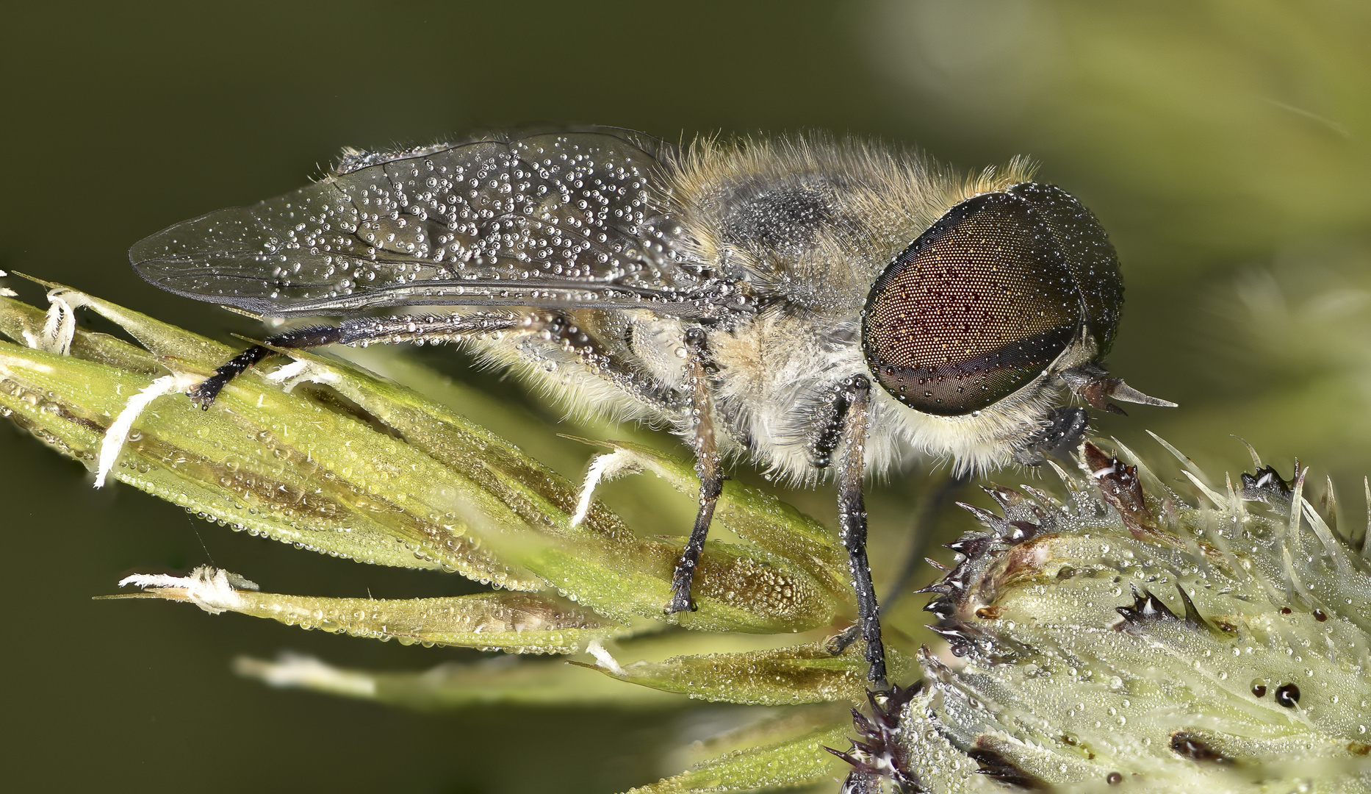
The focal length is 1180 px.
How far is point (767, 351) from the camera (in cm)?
1.9
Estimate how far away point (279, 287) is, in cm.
1.9
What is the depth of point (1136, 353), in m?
0.020
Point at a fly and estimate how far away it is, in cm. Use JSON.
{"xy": [706, 292], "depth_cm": 1.9}
